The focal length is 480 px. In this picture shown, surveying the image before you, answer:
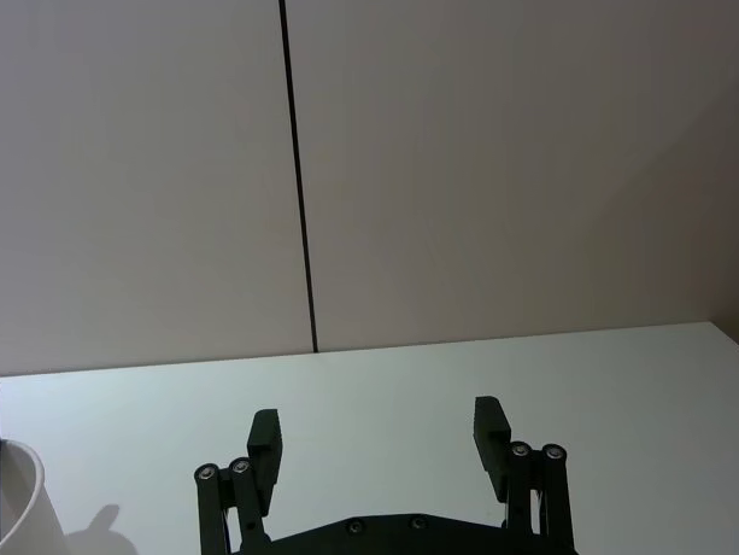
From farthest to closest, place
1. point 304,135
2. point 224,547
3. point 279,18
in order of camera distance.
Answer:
point 304,135 → point 279,18 → point 224,547

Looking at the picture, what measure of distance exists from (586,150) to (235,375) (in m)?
0.377

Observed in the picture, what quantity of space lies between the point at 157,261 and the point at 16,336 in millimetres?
169

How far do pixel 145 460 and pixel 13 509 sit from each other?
12.9 centimetres

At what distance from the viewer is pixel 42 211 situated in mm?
387

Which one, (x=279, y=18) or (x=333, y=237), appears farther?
(x=333, y=237)

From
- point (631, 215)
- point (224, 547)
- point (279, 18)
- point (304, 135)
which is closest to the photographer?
point (224, 547)

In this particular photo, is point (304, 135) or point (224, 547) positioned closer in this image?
point (224, 547)

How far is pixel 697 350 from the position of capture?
479 mm

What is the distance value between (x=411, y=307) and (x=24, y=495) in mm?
325

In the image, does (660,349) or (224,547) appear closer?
(224,547)

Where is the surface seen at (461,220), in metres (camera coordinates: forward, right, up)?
(0.420, 0.081, 0.051)

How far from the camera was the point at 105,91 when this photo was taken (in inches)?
13.43

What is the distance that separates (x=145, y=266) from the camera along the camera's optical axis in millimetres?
421

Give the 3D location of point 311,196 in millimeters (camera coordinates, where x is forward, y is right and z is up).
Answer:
(397, -48, 68)

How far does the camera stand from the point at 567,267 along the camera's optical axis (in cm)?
45.7

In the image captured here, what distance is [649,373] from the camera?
1.494 ft

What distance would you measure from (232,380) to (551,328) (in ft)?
1.081

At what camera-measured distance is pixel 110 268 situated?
420 millimetres

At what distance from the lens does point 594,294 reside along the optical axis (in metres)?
0.478

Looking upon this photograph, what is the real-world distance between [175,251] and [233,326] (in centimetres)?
9.3

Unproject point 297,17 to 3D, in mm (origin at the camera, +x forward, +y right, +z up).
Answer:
(325, -50, 179)

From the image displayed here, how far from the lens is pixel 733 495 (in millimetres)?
359
